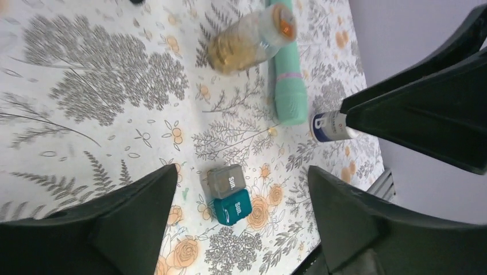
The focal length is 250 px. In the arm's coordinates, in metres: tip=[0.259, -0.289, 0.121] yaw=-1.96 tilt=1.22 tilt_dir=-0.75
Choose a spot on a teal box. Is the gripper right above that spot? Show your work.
Teal box: at (232, 206)
Spot straight below the gripper: (157, 177)
Offset right in the image ≈ 0.072 m
Offset up in the image ≈ -0.028 m
Image right, in the arm's axes = (cos(yaw), sin(yaw)) = (cos(-1.96), sin(-1.96)) = (-0.379, -0.925)
Image up, in the arm's axes = (-sin(yaw), cos(yaw)) = (0.925, -0.379)
Move = offset right · image right + offset up · image up = 0.072 · (-0.379, -0.925) + (-0.028) · (0.925, -0.379) = (-0.053, -0.056) m
Goal = tip + move = (0.259, -0.289) + (-0.053, -0.056) = (0.206, -0.345) m
Length of the move = √((-0.053)² + (-0.056)²) = 0.077 m
Lined up (within 0.02 m)? 0.077 ≥ 0.02, so no
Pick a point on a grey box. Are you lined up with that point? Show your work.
Grey box: at (225, 177)
Spot straight below the gripper: (157, 177)
Offset right in the image ≈ 0.066 m
Offset up in the image ≈ 0.001 m
Image right, in the arm's axes = (cos(yaw), sin(yaw)) = (cos(-1.96), sin(-1.96)) = (-0.379, -0.925)
Image up, in the arm's axes = (-sin(yaw), cos(yaw)) = (0.925, -0.379)
Move = offset right · image right + offset up · image up = 0.066 · (-0.379, -0.925) + 0.001 · (0.925, -0.379) = (-0.024, -0.061) m
Goal = tip + move = (0.259, -0.289) + (-0.024, -0.061) = (0.235, -0.350) m
Length of the move = √((-0.024)² + (-0.061)²) = 0.066 m
Lined up (within 0.02 m)? 0.066 ≥ 0.02, so no
